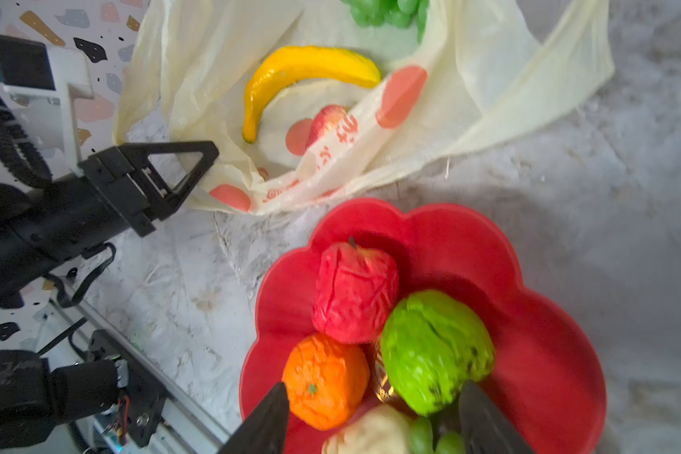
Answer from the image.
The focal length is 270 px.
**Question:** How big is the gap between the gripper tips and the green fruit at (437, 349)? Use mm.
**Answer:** 68 mm

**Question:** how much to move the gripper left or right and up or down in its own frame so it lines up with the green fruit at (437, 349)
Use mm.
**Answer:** right: 34 mm and down: 31 mm

